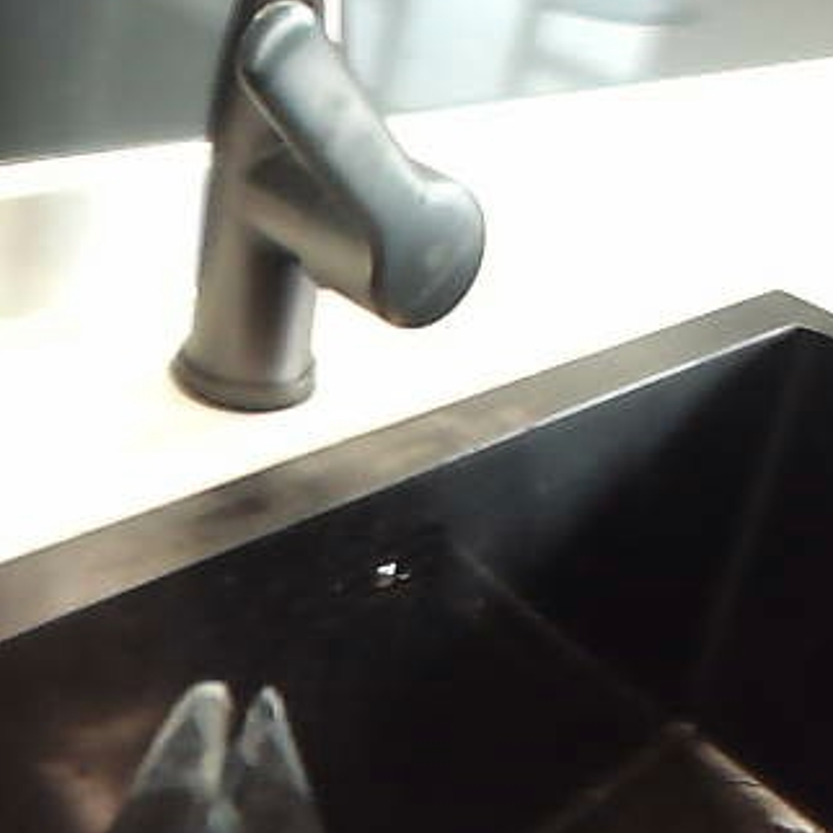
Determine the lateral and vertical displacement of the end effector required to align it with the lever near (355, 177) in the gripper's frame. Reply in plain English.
It's 9 mm right and 37 mm down.
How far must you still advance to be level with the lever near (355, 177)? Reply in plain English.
That'd be 191 mm.
